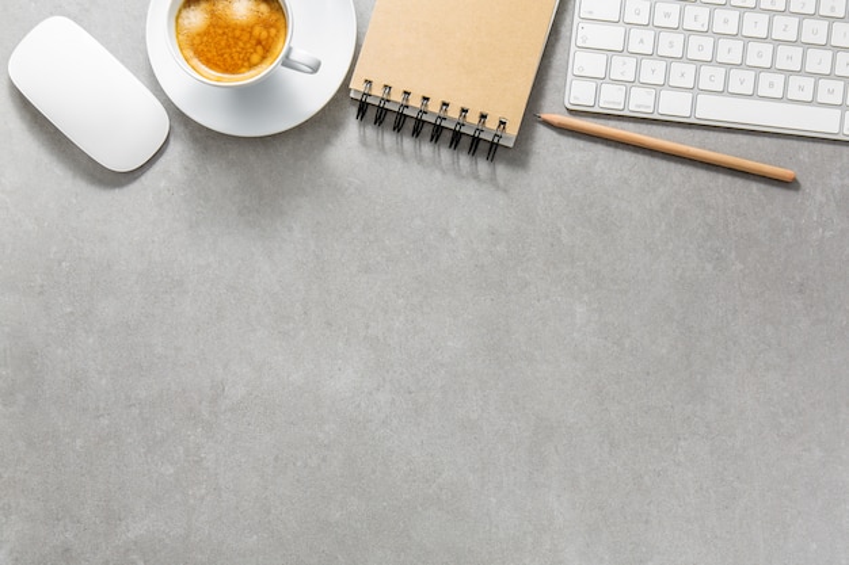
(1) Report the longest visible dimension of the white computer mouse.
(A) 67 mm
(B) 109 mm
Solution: B
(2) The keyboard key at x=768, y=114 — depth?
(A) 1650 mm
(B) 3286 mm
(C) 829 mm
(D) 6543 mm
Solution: C
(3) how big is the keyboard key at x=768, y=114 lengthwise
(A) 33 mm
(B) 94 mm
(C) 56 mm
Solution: B
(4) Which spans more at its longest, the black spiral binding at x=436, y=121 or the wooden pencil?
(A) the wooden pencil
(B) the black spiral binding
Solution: A
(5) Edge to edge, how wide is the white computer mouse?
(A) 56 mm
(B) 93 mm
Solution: A
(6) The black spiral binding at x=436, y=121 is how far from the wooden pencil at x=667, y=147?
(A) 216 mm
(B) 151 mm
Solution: B
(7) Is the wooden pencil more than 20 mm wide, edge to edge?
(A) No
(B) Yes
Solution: A
